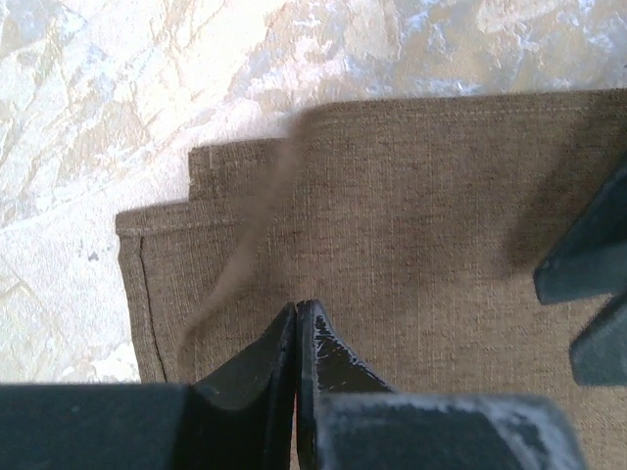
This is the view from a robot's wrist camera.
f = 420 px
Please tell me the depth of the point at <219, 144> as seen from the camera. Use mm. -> Along the camera's viewing axis, the point at <219, 144> is 163 millimeters out.
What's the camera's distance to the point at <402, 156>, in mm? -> The point at <402, 156> has a depth from the camera of 164 millimeters.
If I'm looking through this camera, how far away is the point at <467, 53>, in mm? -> The point at <467, 53> has a depth from the camera of 166 millimeters.
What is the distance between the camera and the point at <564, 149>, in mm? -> From where the picture was taken, the point at <564, 149> is about 165 millimeters away.
